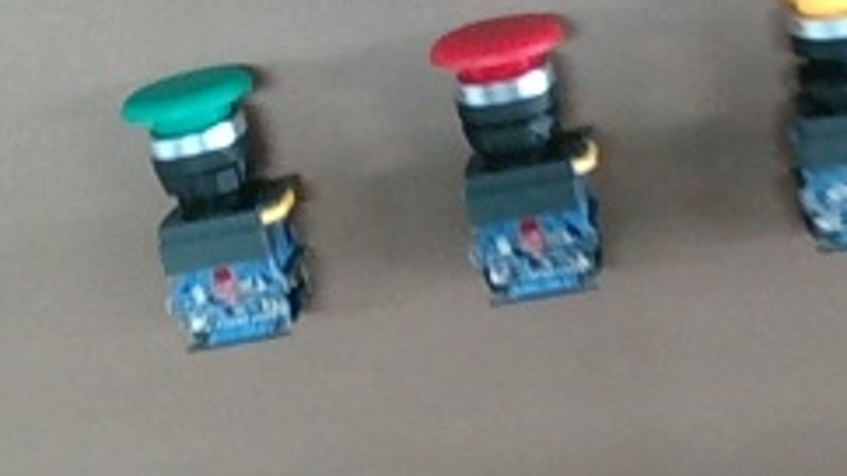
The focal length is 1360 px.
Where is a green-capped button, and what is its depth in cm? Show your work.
Location: (176, 106)
Opposite edges: (133, 121), (252, 82)
Size in the image = √((252 - 133)² + (121 - 82)²) = 125 px
Physical size ≈ 3.5 cm
Distance from the camera = focal length × physical size / size in the image = 1360 × 3.5 / 125 = 38.1 cm
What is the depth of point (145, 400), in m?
0.437
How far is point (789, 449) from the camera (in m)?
0.426
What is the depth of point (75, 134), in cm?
42.0
